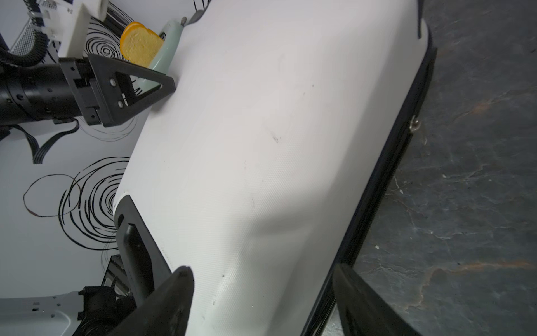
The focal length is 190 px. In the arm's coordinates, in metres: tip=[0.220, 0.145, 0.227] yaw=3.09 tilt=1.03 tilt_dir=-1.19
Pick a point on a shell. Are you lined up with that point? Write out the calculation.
Shell: at (276, 130)
Spot straight below the gripper: (271, 273)
Offset right in the image: about 0.007 m
Offset up in the image: about 0.080 m
Image right, in the arm's axes = (cos(yaw), sin(yaw)) = (cos(3.09), sin(3.09)) = (-0.999, 0.052)
Image up, in the arm's axes = (-sin(yaw), cos(yaw)) = (-0.052, -0.999)
Move = offset right * image right + offset up * image up = 0.007 * (-0.999, 0.052) + 0.080 * (-0.052, -0.999) = (-0.011, -0.080) m
Target = tip + move = (0.220, 0.145) + (-0.011, -0.080) = (0.209, 0.065) m
Distance to move = sqrt((-0.011)^2 + (-0.080)^2) = 0.081 m
Lined up (within 0.02 m)? 0.081 >= 0.02, so no
